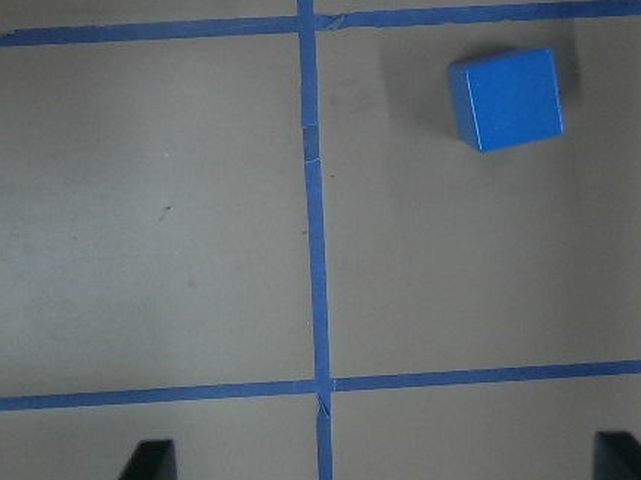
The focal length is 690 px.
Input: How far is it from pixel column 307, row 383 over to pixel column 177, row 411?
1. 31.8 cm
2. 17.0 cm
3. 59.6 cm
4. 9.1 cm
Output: 4
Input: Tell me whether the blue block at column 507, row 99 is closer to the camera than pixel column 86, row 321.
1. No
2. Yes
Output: 2
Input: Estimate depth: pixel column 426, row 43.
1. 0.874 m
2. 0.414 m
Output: 2
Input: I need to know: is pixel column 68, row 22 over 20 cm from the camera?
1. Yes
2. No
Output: 1
